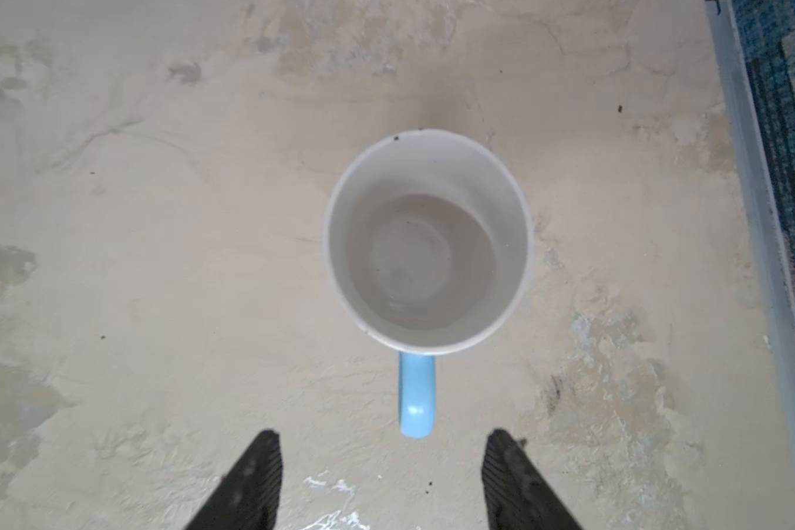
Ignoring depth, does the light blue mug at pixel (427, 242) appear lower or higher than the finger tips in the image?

higher

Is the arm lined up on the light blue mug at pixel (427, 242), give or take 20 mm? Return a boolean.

false

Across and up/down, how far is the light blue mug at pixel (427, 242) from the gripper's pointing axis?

0.032 m to the right, then 0.034 m down

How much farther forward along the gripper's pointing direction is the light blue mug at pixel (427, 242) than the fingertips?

0.167 m

